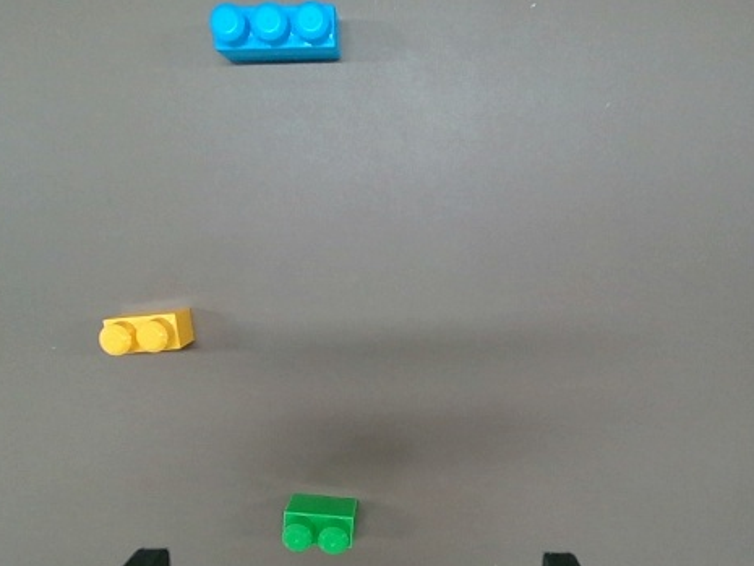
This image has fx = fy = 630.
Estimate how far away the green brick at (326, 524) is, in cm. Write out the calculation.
Physical span ≈ 6.2 cm
Edges: (285, 520), (354, 527)
Span in pixels = sqrt((354 - 285)^2 + (527 - 520)^2) = 69 px
Depth = focal length * physical span / span in pixels = 630 * 6.2 / 69 = 56.6 cm
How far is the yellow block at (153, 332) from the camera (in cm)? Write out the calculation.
Physical span ≈ 7.5 cm
Edges: (99, 340), (192, 327)
Span in pixels = sqrt((192 - 99)^2 + (340 - 327)^2) = 94 px
Depth = focal length * physical span / span in pixels = 630 * 7.5 / 94 = 50.3 cm
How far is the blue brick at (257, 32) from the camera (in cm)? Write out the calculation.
Physical span ≈ 9.5 cm
Edges: (213, 33), (338, 31)
Span in pixels = sqrt((338 - 213)^2 + (33 - 31)^2) = 125 px
Depth = focal length * physical span / span in pixels = 630 * 9.5 / 125 = 47.9 cm
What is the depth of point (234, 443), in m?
0.59
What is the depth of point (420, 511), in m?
0.60
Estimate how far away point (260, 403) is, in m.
0.58
